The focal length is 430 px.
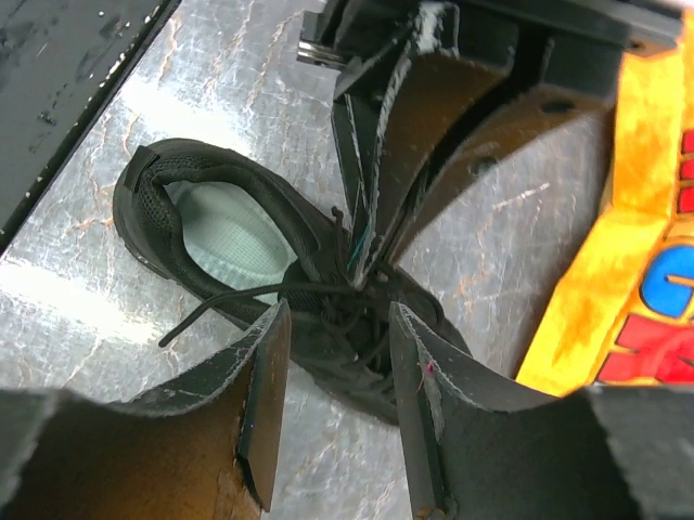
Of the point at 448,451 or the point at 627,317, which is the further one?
the point at 627,317

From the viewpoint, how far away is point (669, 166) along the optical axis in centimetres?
34.5

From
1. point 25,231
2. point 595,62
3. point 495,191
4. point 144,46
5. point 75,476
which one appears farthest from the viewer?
point 495,191

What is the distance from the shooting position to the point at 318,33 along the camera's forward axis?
15.5cm

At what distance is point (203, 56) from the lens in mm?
297

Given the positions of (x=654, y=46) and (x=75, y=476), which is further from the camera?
(x=654, y=46)

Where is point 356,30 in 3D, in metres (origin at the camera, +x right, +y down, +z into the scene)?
(0.003, -0.062, 0.113)

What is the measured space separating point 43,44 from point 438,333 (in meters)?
0.312

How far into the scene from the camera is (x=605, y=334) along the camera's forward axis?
31.6 centimetres

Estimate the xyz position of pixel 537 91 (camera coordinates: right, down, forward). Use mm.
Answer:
(44, -39, 97)

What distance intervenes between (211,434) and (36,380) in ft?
0.885

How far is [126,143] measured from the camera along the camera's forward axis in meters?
0.280

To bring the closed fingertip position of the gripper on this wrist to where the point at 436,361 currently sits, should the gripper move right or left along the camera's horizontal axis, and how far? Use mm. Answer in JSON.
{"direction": "right", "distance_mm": 23}

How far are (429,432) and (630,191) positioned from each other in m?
0.377

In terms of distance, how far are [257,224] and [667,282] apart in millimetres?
295

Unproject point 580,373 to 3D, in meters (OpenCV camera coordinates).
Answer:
(0.185, 0.088, 0.330)

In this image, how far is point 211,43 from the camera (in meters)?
0.299

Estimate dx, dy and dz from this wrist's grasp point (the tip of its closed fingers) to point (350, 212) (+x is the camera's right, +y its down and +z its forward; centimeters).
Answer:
(0.4, -4.2, 3.8)

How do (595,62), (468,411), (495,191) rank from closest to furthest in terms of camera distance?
1. (468,411)
2. (595,62)
3. (495,191)

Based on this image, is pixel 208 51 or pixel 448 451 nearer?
pixel 448 451

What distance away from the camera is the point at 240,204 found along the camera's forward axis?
24.8 centimetres

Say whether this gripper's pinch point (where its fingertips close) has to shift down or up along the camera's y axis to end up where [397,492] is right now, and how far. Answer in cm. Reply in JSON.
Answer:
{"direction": "down", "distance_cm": 16.6}

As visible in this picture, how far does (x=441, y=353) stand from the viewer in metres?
0.101

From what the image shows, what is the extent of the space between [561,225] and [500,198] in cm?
7.3

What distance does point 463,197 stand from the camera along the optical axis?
1.192 ft

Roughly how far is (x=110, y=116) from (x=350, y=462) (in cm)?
30.2

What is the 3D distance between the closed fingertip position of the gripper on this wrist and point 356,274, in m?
0.037
